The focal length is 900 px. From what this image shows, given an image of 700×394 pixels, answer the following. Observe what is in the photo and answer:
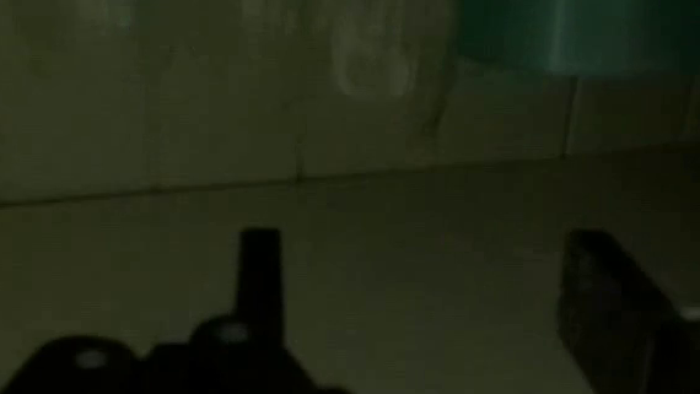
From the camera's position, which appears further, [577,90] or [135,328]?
[577,90]

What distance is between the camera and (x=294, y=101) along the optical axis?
18.49 inches

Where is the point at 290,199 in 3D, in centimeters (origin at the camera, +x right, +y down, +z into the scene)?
(-3.2, 0.1, 47.8)

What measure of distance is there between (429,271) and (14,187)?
21.3 cm

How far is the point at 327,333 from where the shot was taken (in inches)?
14.57

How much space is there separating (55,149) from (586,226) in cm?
27.1

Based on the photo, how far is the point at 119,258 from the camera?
1.356ft

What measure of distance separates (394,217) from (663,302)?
329 mm

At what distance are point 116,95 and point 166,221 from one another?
6.8 centimetres

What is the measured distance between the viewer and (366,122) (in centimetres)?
49.1

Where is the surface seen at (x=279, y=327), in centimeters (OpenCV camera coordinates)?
(-1.0, 1.8, 12.6)

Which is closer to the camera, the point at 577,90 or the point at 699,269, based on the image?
the point at 699,269

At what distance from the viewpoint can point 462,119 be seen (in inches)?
20.22

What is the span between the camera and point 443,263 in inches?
16.92

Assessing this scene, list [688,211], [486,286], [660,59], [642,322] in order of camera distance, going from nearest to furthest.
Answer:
1. [642,322]
2. [660,59]
3. [486,286]
4. [688,211]

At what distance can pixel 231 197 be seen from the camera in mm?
477

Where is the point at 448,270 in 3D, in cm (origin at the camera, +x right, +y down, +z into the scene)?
(4.5, 3.4, 42.3)

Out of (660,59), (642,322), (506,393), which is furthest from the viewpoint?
(506,393)

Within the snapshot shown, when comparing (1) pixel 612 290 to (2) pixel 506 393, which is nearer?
(1) pixel 612 290

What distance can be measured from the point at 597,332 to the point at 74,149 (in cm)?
34.4

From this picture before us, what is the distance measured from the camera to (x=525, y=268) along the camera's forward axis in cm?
43.0

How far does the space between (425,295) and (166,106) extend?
16.2 cm

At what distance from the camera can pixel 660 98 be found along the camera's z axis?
0.549 m
